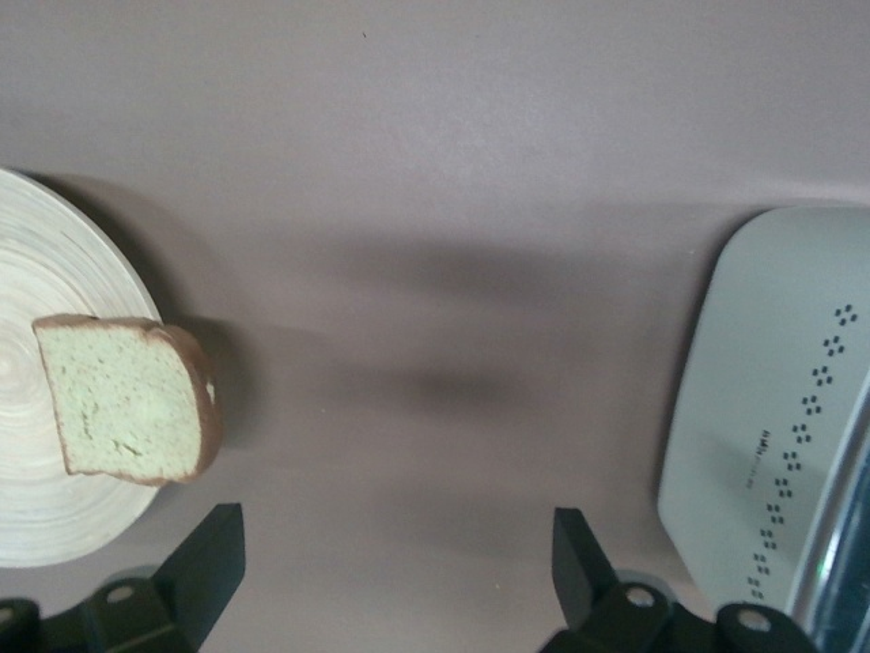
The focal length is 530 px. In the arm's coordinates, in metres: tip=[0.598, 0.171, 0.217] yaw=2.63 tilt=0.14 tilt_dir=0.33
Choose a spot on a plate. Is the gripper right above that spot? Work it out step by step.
Plate: pixel (61, 265)
Spot straight below the gripper: (448, 344)
Offset right in the image ≈ -0.269 m
Offset up in the image ≈ 0.061 m
Image right, in the arm's axes = (cos(yaw), sin(yaw)) = (cos(2.63), sin(2.63)) = (-0.872, 0.490)
Image up, in the arm's axes = (-sin(yaw), cos(yaw)) = (-0.490, -0.872)
Move = offset right × image right + offset up × image up = -0.269 × (-0.872, 0.490) + 0.061 × (-0.490, -0.872) = (0.205, -0.185) m
Goal = tip + move = (0.598, 0.171) + (0.205, -0.185) = (0.803, -0.014) m
Length of the move = √(0.205² + (-0.185)²) = 0.276 m
Lined up (within 0.02 m)? 0.276 ≥ 0.02, so no
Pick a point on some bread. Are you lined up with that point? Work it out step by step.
Bread: pixel (131, 384)
Spot straight below the gripper: (448, 344)
Offset right in the image ≈ -0.204 m
Offset up in the image ≈ -0.013 m
Image right, in the arm's axes = (cos(yaw), sin(yaw)) = (cos(2.63), sin(2.63)) = (-0.872, 0.490)
Image up, in the arm's axes = (-sin(yaw), cos(yaw)) = (-0.490, -0.872)
Move = offset right × image right + offset up × image up = -0.204 × (-0.872, 0.490) + (-0.013) × (-0.490, -0.872) = (0.184, -0.089) m
Goal = tip + move = (0.598, 0.171) + (0.184, -0.089) = (0.782, 0.082) m
Length of the move = √(0.184² + (-0.089)²) = 0.204 m
Lined up (within 0.02 m)? 0.204 ≥ 0.02, so no
